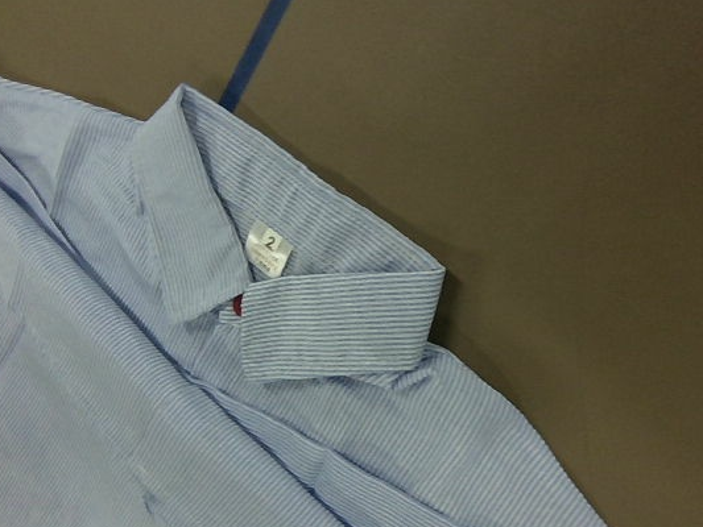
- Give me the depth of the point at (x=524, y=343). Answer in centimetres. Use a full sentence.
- The camera sees the point at (x=524, y=343) at a depth of 26.2 centimetres.
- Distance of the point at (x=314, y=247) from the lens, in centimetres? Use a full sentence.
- The camera is separated from the point at (x=314, y=247) by 29.0 centimetres.
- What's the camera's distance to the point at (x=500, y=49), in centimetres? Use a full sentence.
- Along the camera's viewing axis, the point at (x=500, y=49) is 25.1 centimetres out.
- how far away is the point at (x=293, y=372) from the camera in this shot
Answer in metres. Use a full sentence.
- The distance from the camera to the point at (x=293, y=372) is 0.293 metres.
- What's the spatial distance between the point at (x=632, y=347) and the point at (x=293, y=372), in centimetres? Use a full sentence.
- distance from the point at (x=632, y=347) to the point at (x=293, y=372) is roughly 15.1 centimetres
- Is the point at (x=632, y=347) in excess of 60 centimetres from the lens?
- No
